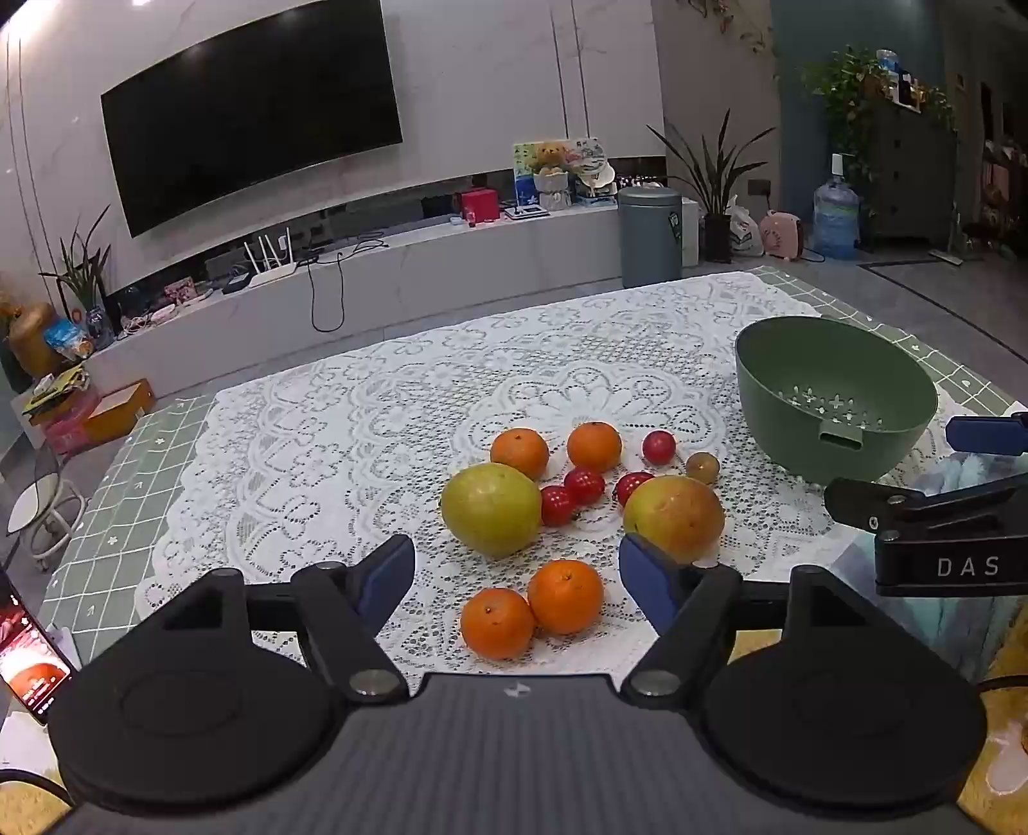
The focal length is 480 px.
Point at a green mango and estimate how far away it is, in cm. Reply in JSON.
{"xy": [492, 508], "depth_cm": 30.8}
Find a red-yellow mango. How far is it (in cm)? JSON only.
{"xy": [675, 518], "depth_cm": 27.9}
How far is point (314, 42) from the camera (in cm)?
123.8
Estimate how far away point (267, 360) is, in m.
1.730
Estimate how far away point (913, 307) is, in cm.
153.7
